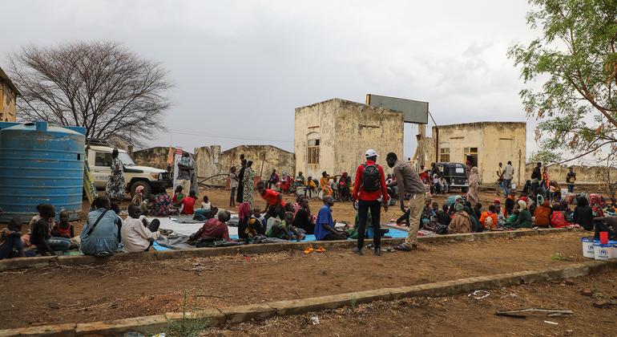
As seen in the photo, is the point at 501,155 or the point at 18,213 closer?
the point at 18,213

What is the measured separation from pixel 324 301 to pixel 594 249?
5.15 meters

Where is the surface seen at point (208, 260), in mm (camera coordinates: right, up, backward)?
(-1399, -1286, -6020)

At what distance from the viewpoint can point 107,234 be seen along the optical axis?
5.59m

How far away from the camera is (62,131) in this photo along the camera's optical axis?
8.88 meters

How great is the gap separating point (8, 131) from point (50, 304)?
599 cm

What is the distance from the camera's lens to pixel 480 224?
9508mm

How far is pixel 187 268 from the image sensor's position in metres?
5.52

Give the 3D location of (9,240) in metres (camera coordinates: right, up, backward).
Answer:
(-3.75, -0.90, -5.38)

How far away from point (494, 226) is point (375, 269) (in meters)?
5.38

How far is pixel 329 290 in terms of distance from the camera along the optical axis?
4.66m

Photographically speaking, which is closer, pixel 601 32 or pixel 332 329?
pixel 332 329

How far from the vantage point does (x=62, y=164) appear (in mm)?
8797

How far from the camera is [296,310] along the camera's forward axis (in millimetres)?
3975

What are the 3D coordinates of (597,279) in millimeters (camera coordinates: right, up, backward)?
(4073, -1565, -6055)

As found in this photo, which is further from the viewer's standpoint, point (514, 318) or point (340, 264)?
point (340, 264)

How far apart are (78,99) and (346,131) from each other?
46.0 feet

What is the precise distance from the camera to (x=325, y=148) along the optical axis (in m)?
20.2

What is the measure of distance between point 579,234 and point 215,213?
26.8 feet

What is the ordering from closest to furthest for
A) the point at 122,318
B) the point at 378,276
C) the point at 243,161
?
the point at 122,318
the point at 378,276
the point at 243,161

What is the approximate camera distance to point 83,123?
22.7 m

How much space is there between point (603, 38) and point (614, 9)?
0.66 meters

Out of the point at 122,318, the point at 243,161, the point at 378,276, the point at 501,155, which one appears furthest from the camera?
the point at 501,155
